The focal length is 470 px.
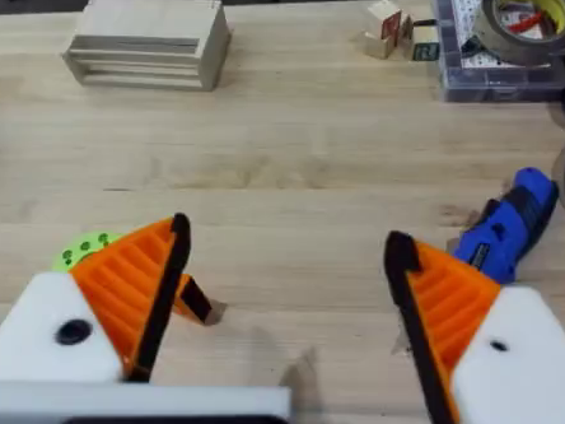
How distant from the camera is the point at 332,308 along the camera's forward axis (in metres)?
0.440

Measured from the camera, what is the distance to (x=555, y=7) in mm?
528

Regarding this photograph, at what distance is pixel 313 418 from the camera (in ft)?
1.297

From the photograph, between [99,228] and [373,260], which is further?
[99,228]

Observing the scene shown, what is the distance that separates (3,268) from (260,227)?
0.275 meters

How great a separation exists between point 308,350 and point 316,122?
0.266 metres

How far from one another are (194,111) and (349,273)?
282mm

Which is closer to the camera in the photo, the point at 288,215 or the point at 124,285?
the point at 124,285

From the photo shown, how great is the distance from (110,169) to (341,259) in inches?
11.36

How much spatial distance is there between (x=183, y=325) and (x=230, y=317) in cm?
4.6

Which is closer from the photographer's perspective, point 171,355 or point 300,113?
point 171,355

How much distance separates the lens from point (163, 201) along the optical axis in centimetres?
51.6

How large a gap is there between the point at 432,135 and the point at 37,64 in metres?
0.538

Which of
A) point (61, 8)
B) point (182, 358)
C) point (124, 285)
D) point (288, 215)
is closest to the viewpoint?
point (124, 285)

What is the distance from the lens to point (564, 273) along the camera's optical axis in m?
0.437

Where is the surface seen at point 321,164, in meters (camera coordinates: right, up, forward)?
(0.043, 0.053, 0.522)

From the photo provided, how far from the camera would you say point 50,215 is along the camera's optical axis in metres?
0.519

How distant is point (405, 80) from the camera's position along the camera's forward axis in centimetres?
57.3

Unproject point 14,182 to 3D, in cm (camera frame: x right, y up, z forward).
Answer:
(-31.5, 3.5, 54.7)

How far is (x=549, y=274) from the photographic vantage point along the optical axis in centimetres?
43.9

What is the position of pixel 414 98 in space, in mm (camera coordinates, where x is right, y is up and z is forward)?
(157, 136, 558)

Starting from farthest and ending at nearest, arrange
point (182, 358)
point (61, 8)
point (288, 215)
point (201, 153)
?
point (61, 8)
point (201, 153)
point (288, 215)
point (182, 358)

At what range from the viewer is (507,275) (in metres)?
0.411
